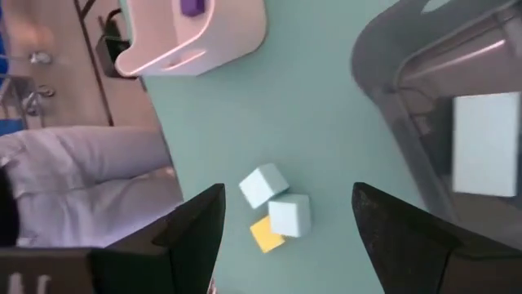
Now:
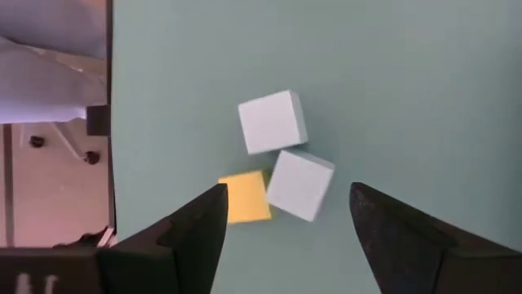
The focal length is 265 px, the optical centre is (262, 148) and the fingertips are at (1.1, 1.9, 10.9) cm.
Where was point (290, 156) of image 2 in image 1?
[274, 203]
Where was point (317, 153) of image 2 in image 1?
[298, 191]
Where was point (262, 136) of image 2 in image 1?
[257, 196]
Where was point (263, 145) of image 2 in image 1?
[258, 201]
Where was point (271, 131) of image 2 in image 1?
[259, 192]
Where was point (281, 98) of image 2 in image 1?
[257, 171]
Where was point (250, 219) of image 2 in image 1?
[273, 247]
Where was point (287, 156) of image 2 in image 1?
[272, 203]
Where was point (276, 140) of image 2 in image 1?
[263, 197]
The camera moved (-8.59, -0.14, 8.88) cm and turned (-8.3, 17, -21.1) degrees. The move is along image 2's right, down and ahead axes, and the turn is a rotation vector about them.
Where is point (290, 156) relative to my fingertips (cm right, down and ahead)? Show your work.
Same point in image 1: (274, 203)
Lens distortion: small
Corrected for the turn = (274, 203) rotated by (8.3, -17, 21.1) degrees = (182, 152)
Disparity in x = 182 - 290 = -108 px
Pixels from centre = 182 - 262 = -80 px
Depth = (focal length · move right - pixels from centre · move ahead) / disparity = (265 · (-8.59) - (-80) · 8.88) / (-108) = (-2276.35 - (-710.4)) / (-108) = -1565.95 / (-108) = 14.5 cm
Right of the camera = (x - centre x) · depth / focal length = (290 - 262) · 14.5 / 265 = 1.5 cm
Down from the camera = (y - centre y) · depth / focal length = (156 - 148) · 14.5 / 265 = 0.4 cm
Offset = (right, down, depth) - fingertips = (1.5, 0.4, 14.5) - (1.1, 1.9, 10.9) = (0.4, -1.5, 3.6) cm
Between the fingers? no
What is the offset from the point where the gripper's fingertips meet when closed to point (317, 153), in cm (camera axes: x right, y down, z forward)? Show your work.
Same point in image 1: (298, 191)
Lens distortion: small
Corrected for the turn = (298, 191) rotated by (8.3, -17, 21.1) degrees = (210, 149)
Disparity in x = 210 - 317 = -107 px
Pixels from centre = 210 - 262 = -52 px
Depth = (focal length · move right - pixels from centre · move ahead) / disparity = (265 · (-8.59) - (-52) · 8.88) / (-107) = (-2276.35 - (-461.76)) / (-107) = -1814.59 / (-107) = 17.0 cm
Right of the camera = (x - centre x) · depth / focal length = (317 - 262) · 17.0 / 265 = 3.5 cm
Down from the camera = (y - centre y) · depth / focal length = (153 - 148) · 17.0 / 265 = 0.3 cm
Offset = (right, down, depth) - fingertips = (3.5, 0.3, 17.0) - (1.1, 1.9, 10.9) = (2.4, -1.6, 6.1) cm
Between the fingers? no
